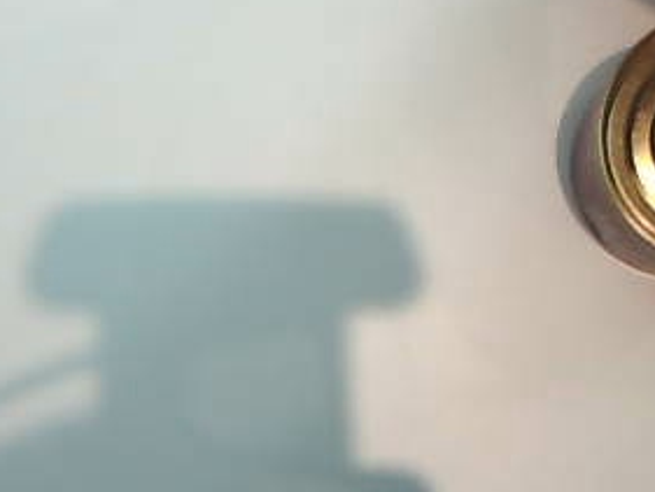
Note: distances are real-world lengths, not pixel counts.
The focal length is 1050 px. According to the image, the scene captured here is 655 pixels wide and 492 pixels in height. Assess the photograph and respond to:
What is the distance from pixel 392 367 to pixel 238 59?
0.081 metres

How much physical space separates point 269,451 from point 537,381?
0.064 m

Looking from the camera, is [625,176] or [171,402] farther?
[171,402]

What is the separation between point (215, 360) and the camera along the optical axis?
0.247 meters

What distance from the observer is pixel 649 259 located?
0.225 metres

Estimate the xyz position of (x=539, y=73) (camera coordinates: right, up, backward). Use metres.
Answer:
(0.050, 0.041, -0.250)

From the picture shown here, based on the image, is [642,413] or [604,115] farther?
[642,413]

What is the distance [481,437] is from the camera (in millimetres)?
243

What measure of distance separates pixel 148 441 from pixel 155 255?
4.3cm

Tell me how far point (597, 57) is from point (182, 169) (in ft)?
0.334

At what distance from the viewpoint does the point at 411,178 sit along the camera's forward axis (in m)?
0.249

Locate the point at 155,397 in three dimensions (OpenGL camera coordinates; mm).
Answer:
(-39, -35, -247)

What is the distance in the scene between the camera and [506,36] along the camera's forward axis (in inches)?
9.87

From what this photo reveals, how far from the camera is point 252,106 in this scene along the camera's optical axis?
252 millimetres

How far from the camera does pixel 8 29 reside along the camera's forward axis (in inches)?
10.09

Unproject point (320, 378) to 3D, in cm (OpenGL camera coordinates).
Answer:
(-0.2, -3.1, -24.6)

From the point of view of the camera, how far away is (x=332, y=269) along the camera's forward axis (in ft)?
0.813

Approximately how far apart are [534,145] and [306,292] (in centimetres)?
6.4

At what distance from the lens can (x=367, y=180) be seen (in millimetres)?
249

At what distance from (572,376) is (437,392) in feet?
0.105
